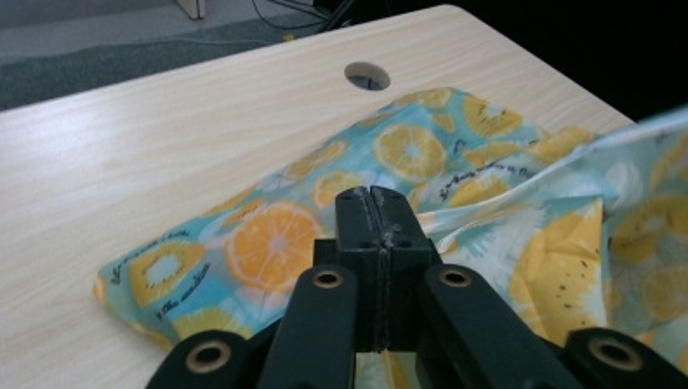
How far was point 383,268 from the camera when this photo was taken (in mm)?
81

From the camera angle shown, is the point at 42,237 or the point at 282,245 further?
the point at 42,237

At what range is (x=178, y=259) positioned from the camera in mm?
201

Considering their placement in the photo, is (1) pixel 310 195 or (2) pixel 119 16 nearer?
(1) pixel 310 195

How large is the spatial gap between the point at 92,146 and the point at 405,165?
0.23m

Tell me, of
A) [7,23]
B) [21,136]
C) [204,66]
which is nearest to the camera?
[21,136]

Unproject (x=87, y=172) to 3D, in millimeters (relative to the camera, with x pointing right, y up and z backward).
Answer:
(-180, 15, -259)

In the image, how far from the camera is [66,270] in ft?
0.71

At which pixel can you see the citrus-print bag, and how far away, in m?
(264, 235), 0.199 m

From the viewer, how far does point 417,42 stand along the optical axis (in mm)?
468

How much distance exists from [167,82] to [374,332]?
324 mm

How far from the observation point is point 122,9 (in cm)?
148.3

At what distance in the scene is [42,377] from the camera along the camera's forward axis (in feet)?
0.60

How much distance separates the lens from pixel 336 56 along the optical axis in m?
0.41

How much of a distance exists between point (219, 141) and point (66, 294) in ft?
0.48

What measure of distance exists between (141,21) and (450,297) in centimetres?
175.6

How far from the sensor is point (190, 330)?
0.17 metres

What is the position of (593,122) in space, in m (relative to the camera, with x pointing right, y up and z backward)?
(0.288, 0.083, -0.438)
